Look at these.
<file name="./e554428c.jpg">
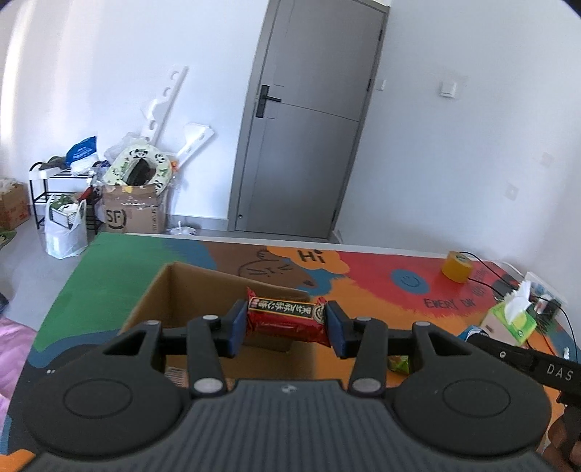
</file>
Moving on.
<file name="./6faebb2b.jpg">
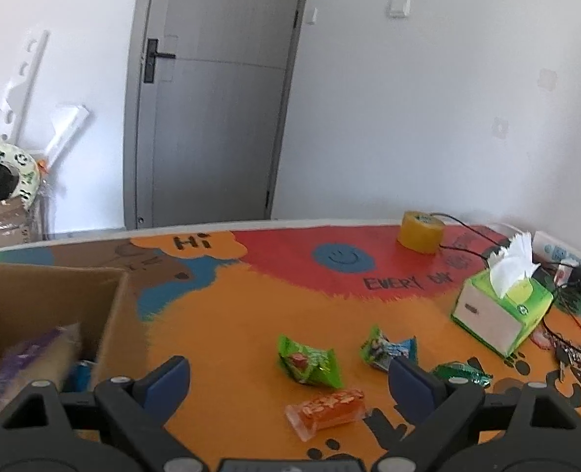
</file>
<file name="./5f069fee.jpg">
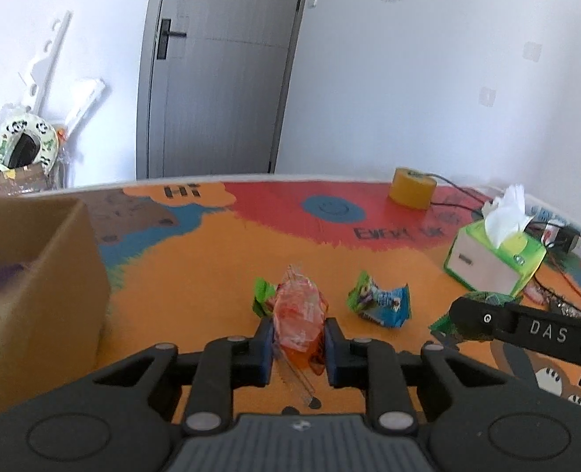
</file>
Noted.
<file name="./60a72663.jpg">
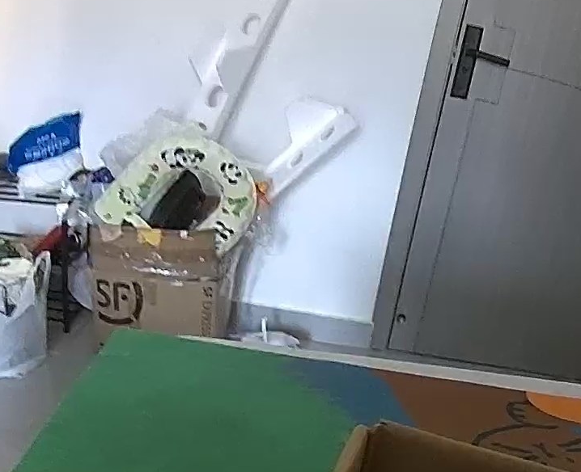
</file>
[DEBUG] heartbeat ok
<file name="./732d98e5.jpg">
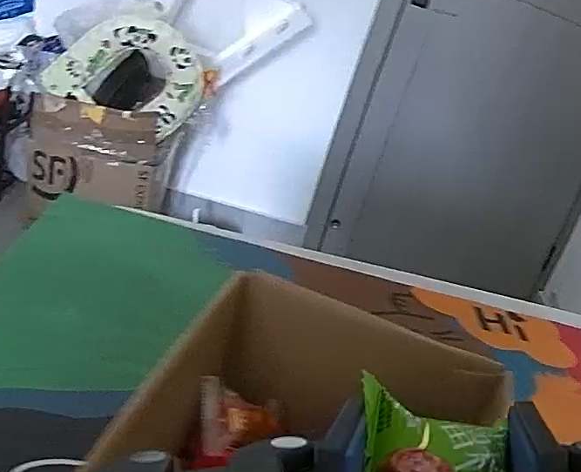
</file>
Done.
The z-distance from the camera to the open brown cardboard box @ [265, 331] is 355 mm.
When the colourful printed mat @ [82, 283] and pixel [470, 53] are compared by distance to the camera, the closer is the colourful printed mat @ [82, 283].
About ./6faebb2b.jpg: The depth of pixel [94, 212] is 1748 mm.
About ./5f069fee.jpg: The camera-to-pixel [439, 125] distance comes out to 914 mm.
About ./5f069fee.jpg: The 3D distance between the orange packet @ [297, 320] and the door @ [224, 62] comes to 1843 mm.
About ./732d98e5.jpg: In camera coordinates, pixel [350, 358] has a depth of 345 mm.
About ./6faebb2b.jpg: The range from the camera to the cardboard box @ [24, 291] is 219 mm.
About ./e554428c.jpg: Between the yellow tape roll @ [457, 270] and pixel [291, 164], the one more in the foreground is the yellow tape roll @ [457, 270].
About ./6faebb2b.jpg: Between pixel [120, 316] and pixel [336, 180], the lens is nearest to pixel [120, 316].
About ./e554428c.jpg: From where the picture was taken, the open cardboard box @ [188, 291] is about 272 mm away.
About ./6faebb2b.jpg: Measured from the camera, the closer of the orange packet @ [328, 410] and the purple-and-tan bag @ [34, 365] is the purple-and-tan bag.
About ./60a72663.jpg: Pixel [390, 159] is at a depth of 1817 mm.
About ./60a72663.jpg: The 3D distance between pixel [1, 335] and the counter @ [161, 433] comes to 1406 mm.
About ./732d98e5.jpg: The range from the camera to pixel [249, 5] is 1807 mm.
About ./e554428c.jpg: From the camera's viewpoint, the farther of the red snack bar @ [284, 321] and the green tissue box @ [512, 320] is the green tissue box.
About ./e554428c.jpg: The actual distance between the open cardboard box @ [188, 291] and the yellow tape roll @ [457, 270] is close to 598 mm.
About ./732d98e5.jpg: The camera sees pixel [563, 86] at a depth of 1877 mm.
